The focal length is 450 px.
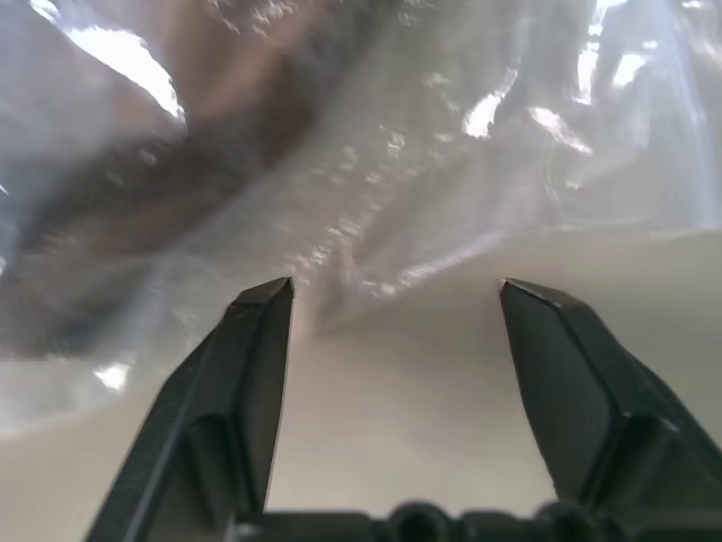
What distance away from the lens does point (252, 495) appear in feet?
0.23

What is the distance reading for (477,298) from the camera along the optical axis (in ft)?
0.32

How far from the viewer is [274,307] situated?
3.17 inches

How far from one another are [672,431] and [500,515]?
1.06 inches

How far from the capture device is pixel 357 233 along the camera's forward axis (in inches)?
3.98

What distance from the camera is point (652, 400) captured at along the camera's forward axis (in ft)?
0.21

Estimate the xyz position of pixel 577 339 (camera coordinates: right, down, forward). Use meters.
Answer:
(0.035, 0.011, 0.071)

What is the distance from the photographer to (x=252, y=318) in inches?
2.95

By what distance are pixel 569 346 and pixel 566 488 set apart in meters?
0.02

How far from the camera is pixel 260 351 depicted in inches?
2.79

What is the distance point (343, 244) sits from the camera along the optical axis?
0.10m

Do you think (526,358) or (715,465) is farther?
(526,358)

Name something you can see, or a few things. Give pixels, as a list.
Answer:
- crinkled bag [451, 169]

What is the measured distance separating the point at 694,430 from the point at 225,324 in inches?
2.84

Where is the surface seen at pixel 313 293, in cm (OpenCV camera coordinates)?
(-1.1, 0.4, 10.4)

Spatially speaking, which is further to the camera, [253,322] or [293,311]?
[293,311]
